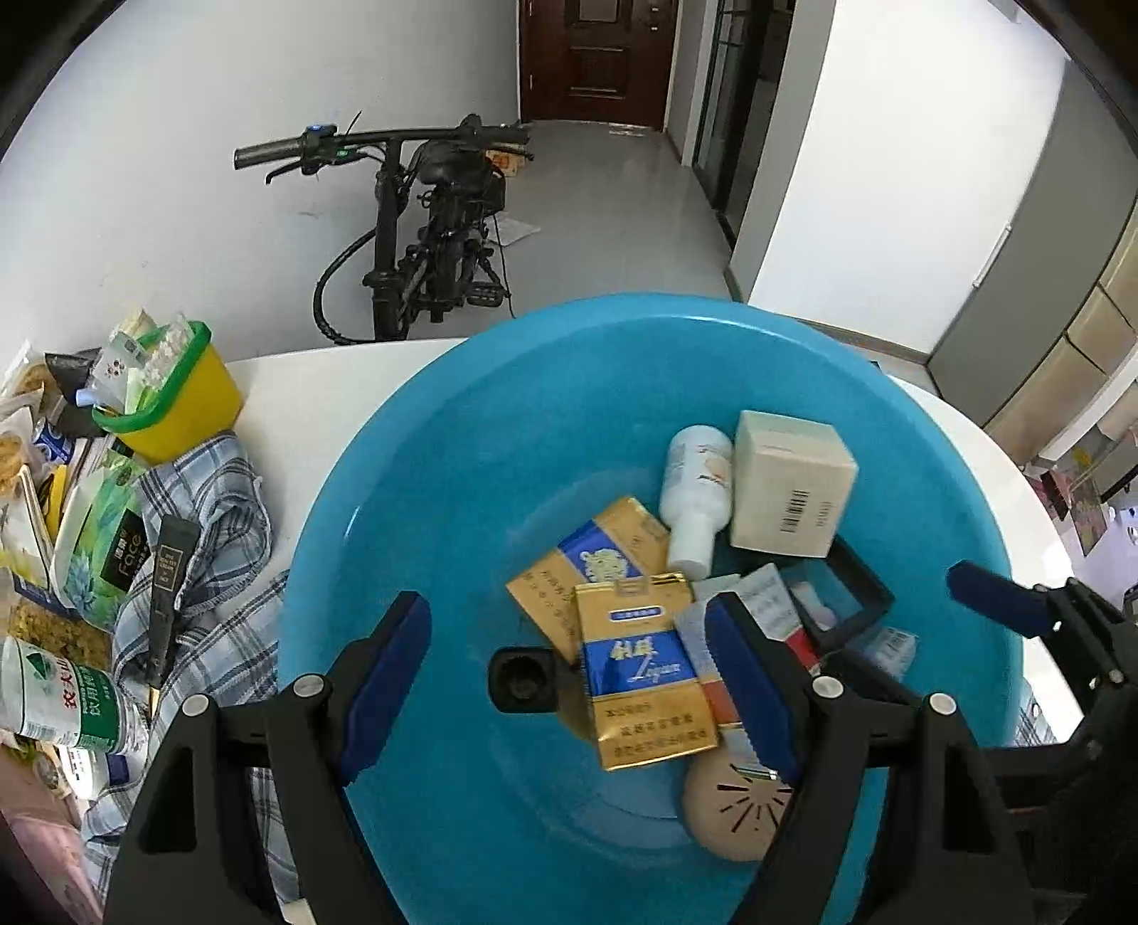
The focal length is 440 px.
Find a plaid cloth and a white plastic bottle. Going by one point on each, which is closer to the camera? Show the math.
Plaid cloth: at (227, 659), depth ≈ 17.1 cm
White plastic bottle: at (697, 477), depth ≈ 22.5 cm
Compare the depths: 17.1 < 22.5
Closer to the camera: plaid cloth
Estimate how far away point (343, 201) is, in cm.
90.0
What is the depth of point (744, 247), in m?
1.402
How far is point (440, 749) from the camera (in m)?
0.157
